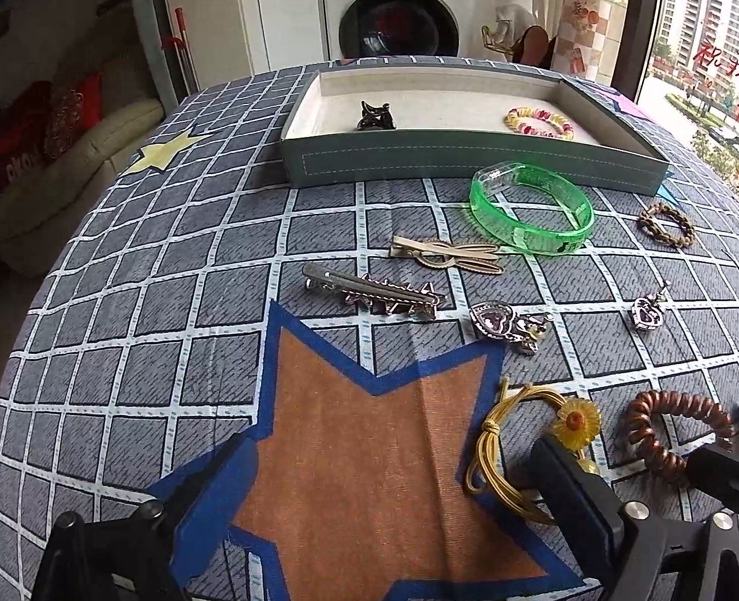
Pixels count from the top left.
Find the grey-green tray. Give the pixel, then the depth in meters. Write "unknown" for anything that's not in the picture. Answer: x=469, y=164, 0.20 m
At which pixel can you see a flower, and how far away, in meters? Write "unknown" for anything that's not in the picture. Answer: x=524, y=445, 0.11 m
